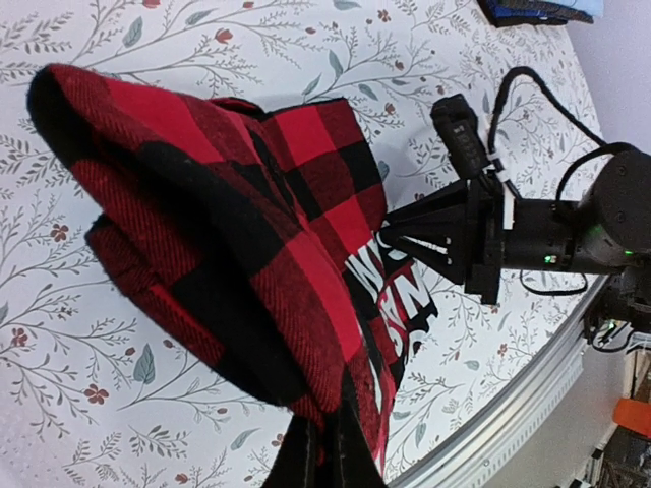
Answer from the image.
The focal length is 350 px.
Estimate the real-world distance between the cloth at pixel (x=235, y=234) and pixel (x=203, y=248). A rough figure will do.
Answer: 1 centimetre
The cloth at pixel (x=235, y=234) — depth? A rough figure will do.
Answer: 8 centimetres
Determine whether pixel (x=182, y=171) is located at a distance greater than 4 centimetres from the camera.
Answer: Yes
